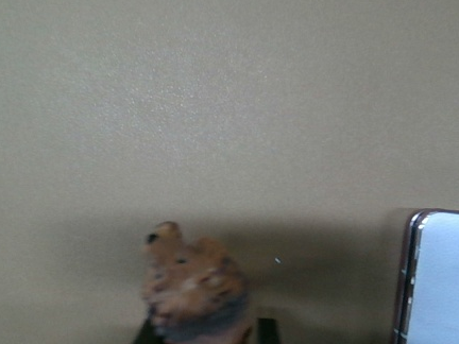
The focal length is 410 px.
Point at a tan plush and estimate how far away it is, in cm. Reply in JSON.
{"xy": [196, 296], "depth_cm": 12.4}
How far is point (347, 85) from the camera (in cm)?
18.1
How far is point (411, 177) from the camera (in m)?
0.18
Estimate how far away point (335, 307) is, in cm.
18.5
